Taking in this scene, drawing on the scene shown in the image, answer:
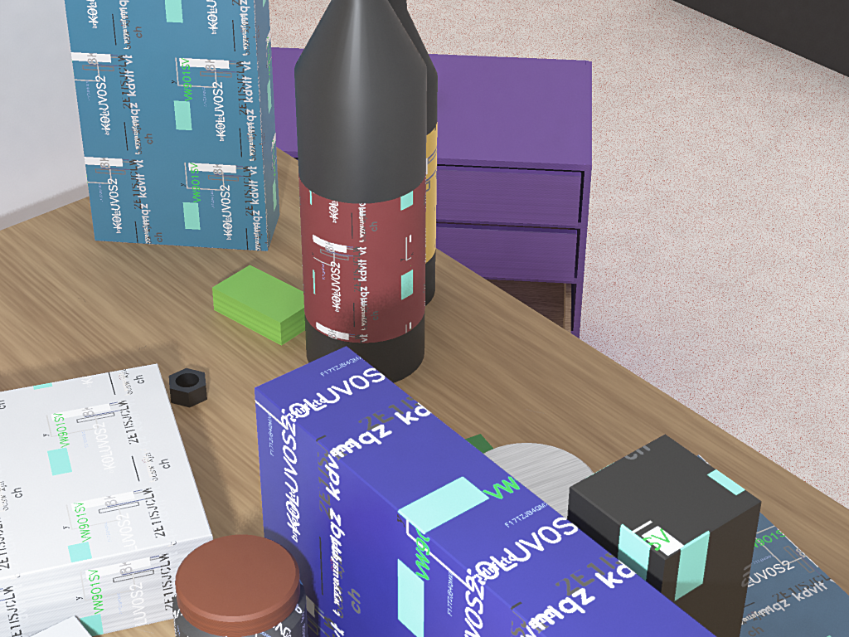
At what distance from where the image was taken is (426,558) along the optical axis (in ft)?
2.65

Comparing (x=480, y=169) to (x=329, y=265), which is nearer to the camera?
(x=329, y=265)

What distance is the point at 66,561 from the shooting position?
0.97m

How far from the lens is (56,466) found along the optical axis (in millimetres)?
1040

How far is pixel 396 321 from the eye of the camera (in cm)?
118.3

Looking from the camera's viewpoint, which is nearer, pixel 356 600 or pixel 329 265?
pixel 356 600

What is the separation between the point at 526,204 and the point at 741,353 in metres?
0.61

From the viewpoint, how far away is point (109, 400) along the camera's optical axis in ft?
3.59

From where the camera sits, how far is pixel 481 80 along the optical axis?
2.51m

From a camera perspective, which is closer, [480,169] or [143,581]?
[143,581]

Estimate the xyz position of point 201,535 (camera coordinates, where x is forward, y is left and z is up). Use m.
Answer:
(0.990, 0.132, -0.128)

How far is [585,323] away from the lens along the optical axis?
2825 mm

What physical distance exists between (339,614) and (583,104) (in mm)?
1633

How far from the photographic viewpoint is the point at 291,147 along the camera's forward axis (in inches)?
92.14

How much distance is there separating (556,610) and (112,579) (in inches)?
13.17

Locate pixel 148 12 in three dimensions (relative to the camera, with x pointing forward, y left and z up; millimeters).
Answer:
(1242, 204, 227)

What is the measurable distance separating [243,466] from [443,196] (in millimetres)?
1242

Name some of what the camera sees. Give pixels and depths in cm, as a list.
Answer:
- block (261, 304): 125.7 cm
